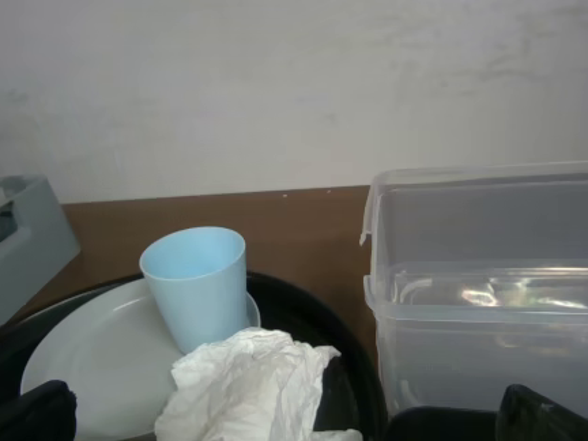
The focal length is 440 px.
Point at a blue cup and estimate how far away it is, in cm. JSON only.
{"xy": [192, 263], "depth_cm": 34.6}
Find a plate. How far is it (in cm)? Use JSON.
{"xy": [106, 351], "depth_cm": 37.5}
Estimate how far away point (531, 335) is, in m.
0.21
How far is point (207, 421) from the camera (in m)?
0.26
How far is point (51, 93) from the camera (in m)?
0.63
